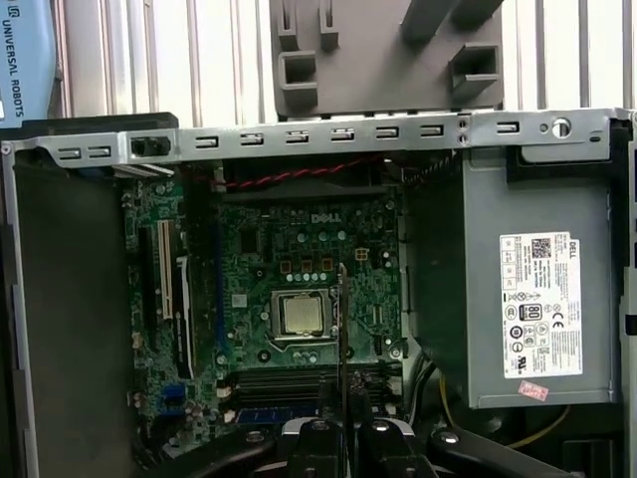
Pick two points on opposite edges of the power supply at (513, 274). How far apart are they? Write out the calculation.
Physical size ≈ 11.8 cm
Opposite edges: (509, 185), (520, 404)
Size in pixels = √((520 - 509)² + (404 - 185)²) = 219 px
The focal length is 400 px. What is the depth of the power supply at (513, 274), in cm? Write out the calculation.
Depth = focal length · physical size / size in pixels = 400 · 11.8 / 219 = 21.6 cm
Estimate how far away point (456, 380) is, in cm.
23.1
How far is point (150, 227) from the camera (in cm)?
34.9
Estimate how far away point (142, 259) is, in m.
0.35
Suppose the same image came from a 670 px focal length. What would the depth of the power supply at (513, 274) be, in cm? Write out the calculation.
Depth = focal length · physical size / size in pixels = 670 · 11.8 / 219 = 36.1 cm
